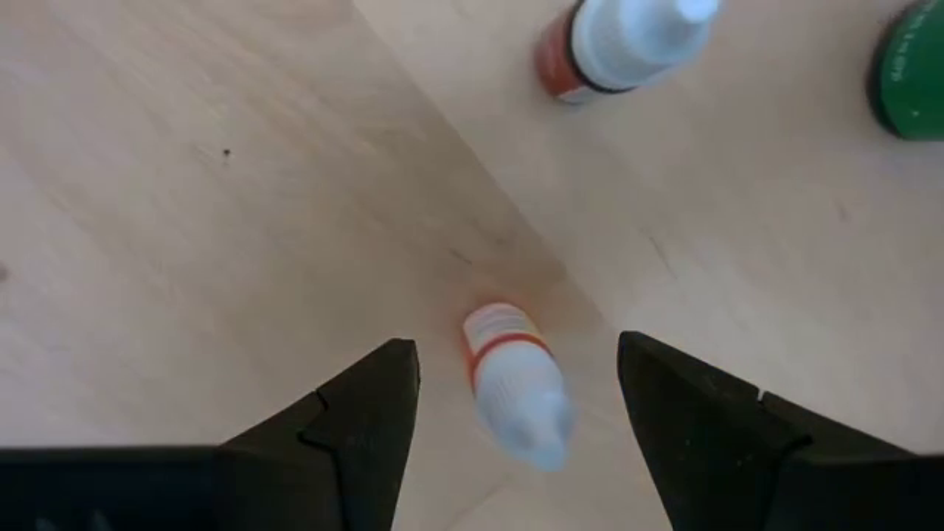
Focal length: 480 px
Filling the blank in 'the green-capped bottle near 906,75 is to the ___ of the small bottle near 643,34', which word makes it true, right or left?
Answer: right
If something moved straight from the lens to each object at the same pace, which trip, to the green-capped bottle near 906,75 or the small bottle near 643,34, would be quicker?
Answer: the small bottle
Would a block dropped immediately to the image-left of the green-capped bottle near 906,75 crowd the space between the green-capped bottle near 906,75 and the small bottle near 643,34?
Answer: yes
